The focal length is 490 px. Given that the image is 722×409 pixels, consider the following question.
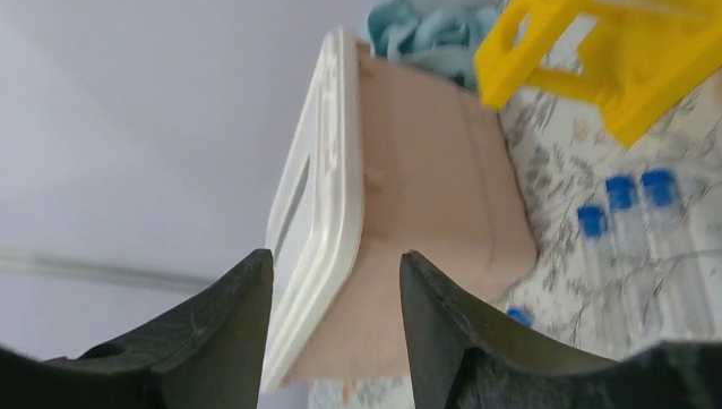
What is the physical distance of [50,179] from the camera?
27.64 inches

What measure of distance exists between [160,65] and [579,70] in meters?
0.43

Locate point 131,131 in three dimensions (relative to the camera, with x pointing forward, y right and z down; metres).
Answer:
(0.622, -0.299, -0.095)

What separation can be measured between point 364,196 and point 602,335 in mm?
153

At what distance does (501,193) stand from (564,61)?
0.10 metres

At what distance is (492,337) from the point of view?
0.08 m

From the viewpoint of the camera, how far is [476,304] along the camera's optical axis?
9.9 centimetres

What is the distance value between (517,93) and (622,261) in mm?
178

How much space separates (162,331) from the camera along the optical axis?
0.08 metres

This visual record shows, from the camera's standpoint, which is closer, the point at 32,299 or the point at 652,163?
the point at 652,163

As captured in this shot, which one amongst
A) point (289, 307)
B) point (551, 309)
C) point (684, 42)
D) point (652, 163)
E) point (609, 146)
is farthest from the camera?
point (289, 307)

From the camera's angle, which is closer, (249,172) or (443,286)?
(443,286)

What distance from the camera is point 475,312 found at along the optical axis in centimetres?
9.5

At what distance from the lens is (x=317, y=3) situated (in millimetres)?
477

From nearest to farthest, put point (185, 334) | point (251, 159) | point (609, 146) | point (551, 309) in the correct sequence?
point (185, 334) → point (609, 146) → point (551, 309) → point (251, 159)

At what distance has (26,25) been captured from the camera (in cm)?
48.6

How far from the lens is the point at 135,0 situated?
468 millimetres

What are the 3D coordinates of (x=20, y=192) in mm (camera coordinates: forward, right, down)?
(730, -529, -19)

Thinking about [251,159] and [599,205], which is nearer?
[599,205]

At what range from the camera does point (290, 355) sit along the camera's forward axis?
37.4 cm

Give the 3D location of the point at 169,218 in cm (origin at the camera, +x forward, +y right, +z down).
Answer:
(79.5, -31.8, 2.2)

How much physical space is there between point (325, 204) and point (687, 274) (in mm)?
182

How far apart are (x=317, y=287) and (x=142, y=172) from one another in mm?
502
